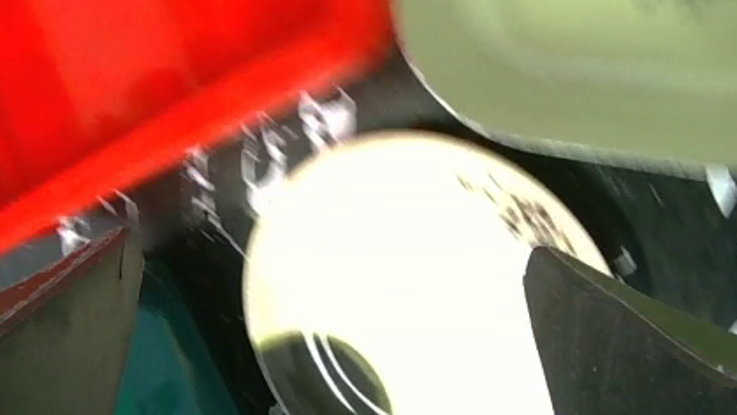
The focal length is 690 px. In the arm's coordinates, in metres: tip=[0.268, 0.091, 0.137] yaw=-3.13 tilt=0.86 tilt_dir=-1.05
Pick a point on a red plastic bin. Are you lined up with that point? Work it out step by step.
Red plastic bin: at (7, 53)
Going straight down, the gripper lands at: (484, 189)
Gap right in the image ≈ -0.256 m
Gap up in the image ≈ 0.053 m
Image right, in the arm's axes = (cos(yaw), sin(yaw)) = (cos(-3.13), sin(-3.13)) = (-1.000, -0.012)
Image up, in the arm's axes = (-sin(yaw), cos(yaw)) = (0.012, -1.000)
Move = gap right · image right + gap up · image up = -0.256 · (-1.000, -0.012) + 0.053 · (0.012, -1.000) = (0.257, -0.050) m
Goal = tip + move = (0.268, 0.091) + (0.257, -0.050) = (0.525, 0.041) m
Length of the move = √(0.257² + (-0.050)²) = 0.262 m
Lined up (within 0.02 m)? 0.262 ≥ 0.02, so no
